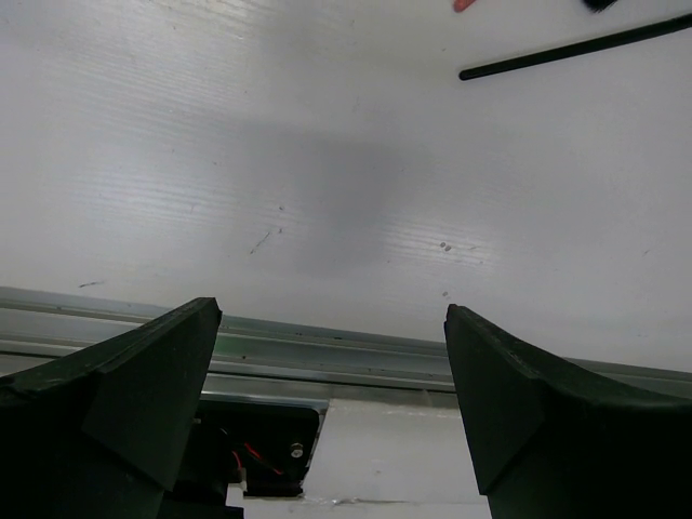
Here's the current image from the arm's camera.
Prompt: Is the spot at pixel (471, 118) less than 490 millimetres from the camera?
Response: Yes

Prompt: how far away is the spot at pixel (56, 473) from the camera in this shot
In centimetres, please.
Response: 6.9 centimetres

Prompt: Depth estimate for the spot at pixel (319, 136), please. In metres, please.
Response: 0.253 metres

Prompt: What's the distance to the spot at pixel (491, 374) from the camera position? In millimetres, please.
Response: 103 millimetres

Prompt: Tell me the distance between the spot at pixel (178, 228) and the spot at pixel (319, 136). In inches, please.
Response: 4.2 inches

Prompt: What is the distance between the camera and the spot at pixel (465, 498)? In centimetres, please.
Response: 46.0 centimetres

